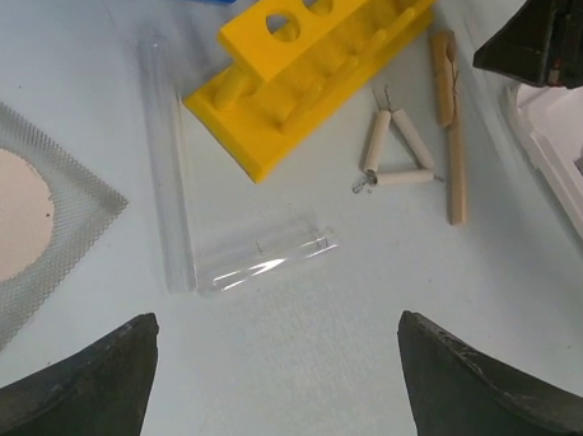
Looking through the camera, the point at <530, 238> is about 45.5 cm away.
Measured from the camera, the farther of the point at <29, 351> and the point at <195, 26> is the point at <195, 26>.
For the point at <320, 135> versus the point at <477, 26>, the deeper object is the point at <477, 26>.
